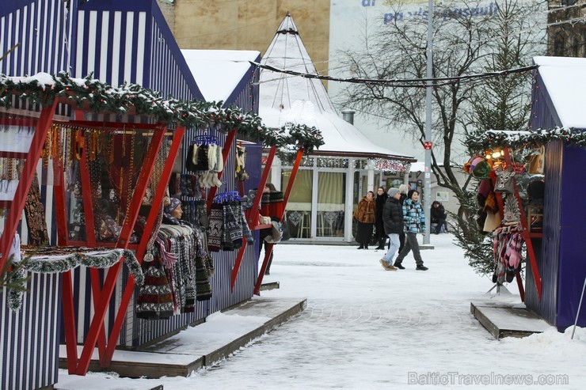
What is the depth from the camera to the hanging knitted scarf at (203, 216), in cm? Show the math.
Edges: (200, 199), (204, 229)
Real size across the line of sight: about 32.4 cm
Size in pixels = sqrt((204 - 200)^2 + (229 - 199)^2) = 30 px
Focal length: about 970 px
Depth = focal length * real size / size in pixels = 970 * 32.4 / 30 = 1047.6 cm
